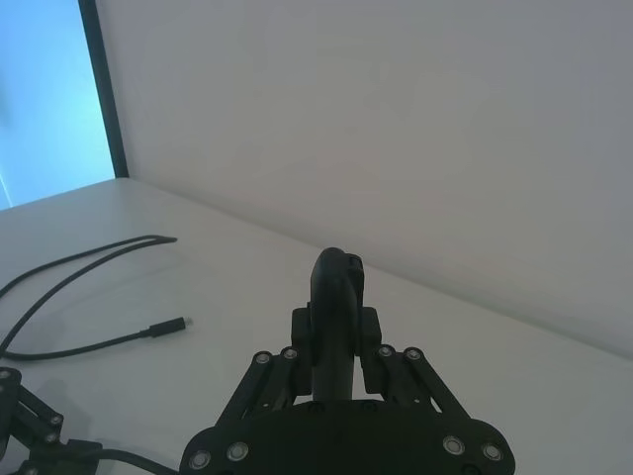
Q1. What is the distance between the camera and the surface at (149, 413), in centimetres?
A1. 24.4 centimetres

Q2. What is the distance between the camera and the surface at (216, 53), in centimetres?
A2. 46.9 centimetres

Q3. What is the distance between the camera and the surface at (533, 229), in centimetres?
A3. 32.0 centimetres

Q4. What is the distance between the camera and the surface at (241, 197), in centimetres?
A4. 53.2 centimetres

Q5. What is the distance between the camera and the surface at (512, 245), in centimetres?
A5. 33.5 centimetres

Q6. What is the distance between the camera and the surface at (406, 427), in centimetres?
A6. 10.2 centimetres

